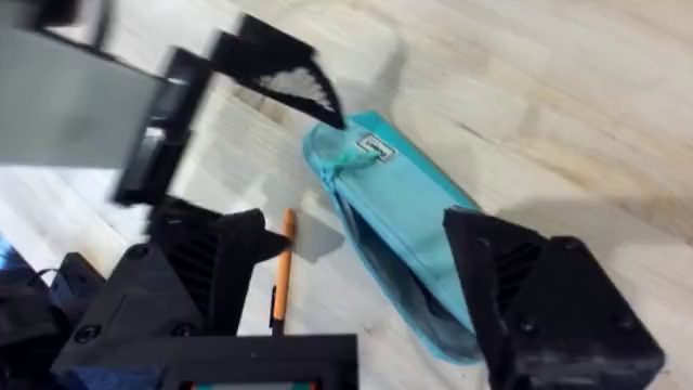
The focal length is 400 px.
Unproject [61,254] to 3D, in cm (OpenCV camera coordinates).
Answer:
(-39.4, 8.8, 53.7)

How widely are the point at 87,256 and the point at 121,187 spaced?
1.186 ft

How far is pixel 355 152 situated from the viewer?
314 mm

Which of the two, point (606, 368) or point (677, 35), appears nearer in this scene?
point (606, 368)

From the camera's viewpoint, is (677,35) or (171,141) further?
(677,35)

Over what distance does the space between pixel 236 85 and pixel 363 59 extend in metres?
0.153

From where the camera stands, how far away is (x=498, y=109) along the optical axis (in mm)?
348

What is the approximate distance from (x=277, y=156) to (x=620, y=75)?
31.9 centimetres

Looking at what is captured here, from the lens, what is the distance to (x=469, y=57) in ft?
1.183

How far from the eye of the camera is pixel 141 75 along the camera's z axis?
21.2cm

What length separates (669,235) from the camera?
29.8 cm

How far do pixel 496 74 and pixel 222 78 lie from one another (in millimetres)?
299

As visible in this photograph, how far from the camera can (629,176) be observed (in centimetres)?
31.0

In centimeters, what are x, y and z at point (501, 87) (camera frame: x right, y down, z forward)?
(13.3, -9.0, 34.9)

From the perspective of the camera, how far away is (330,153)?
30.8 cm

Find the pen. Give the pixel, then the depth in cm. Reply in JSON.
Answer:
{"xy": [283, 270], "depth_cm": 40.8}

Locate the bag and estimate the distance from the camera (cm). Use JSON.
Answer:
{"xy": [403, 221], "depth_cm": 28.3}

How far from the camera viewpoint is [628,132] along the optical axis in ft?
1.024

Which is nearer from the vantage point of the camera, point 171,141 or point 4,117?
point 4,117
